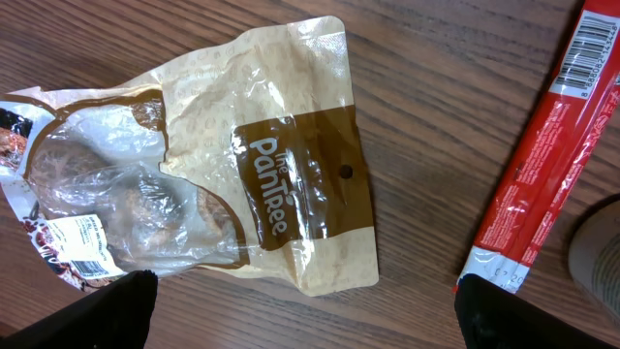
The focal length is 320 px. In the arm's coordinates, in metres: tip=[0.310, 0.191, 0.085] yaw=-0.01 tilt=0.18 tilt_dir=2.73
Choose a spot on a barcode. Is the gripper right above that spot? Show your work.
Barcode: at (586, 57)
Spot straight below the gripper: (332, 188)
Offset right in the picture: about 0.104 m
Offset up in the picture: about 0.066 m
Picture right, in the arm's axes = (cos(yaw), sin(yaw)) = (cos(-0.01), sin(-0.01)) = (1.000, -0.010)
Picture up, in the arm's axes = (-sin(yaw), cos(yaw)) = (0.010, 1.000)
Move = offset right * picture right + offset up * picture up = 0.104 * (1.000, -0.010) + 0.066 * (0.010, 1.000) = (0.105, 0.065) m
New position = tip + move = (0.310, 0.191) + (0.105, 0.065) = (0.415, 0.256) m
Distance to move = sqrt(0.105^2 + 0.065^2) = 0.123 m
Lined up (within 0.02 m)? 0.123 >= 0.02, so no
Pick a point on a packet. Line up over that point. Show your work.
Packet: at (579, 100)
Spot straight below the gripper: (332, 188)
Offset right in the picture: about 0.106 m
Offset up in the picture: about 0.049 m
Picture right, in the arm's axes = (cos(yaw), sin(yaw)) = (cos(-0.01), sin(-0.01)) = (1.000, -0.010)
Picture up, in the arm's axes = (-sin(yaw), cos(yaw)) = (0.010, 1.000)
Move = offset right * picture right + offset up * picture up = 0.106 * (1.000, -0.010) + 0.049 * (0.010, 1.000) = (0.106, 0.048) m
New position = tip + move = (0.310, 0.191) + (0.106, 0.048) = (0.416, 0.239) m
Distance to move = sqrt(0.106^2 + 0.048^2) = 0.116 m
Lined up before moving (within 0.02 m)? 0.116 >= 0.02, so no
